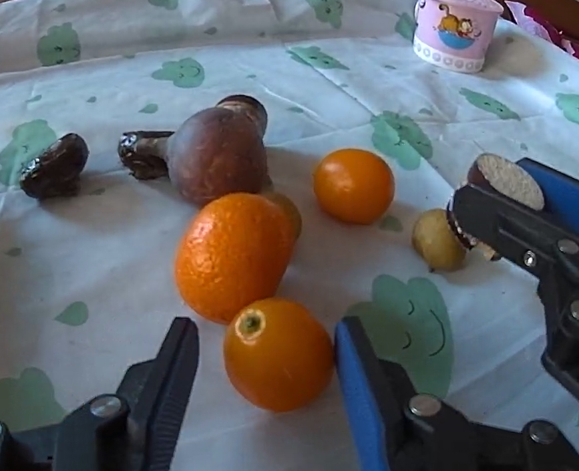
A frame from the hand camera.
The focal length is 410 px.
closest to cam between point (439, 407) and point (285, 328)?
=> Point (439, 407)
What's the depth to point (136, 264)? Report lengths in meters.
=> 0.165 m
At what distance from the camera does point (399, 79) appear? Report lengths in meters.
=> 0.345 m
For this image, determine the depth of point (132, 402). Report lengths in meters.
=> 0.077 m
